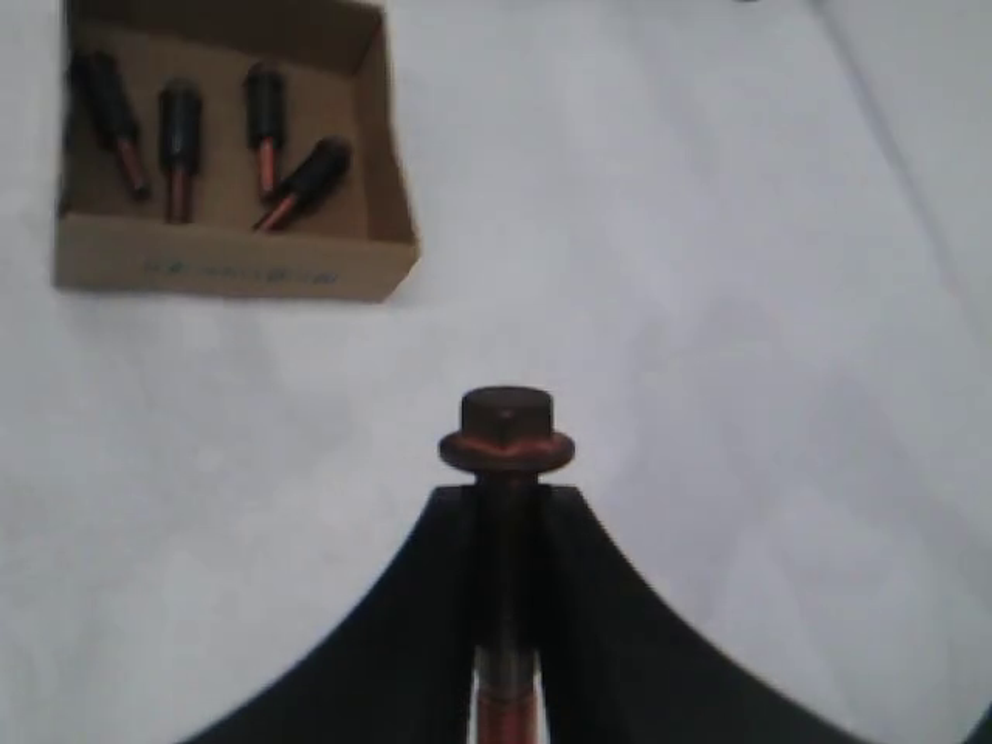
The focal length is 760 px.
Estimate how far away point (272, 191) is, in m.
0.403
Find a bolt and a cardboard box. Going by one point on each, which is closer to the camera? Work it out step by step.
Bolt: pixel (506, 444), depth ≈ 10.6 cm
Cardboard box: pixel (234, 272), depth ≈ 35.9 cm
Comparison: 10.6 < 35.9
Answer: bolt
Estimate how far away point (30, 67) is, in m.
0.385
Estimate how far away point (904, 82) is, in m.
0.671
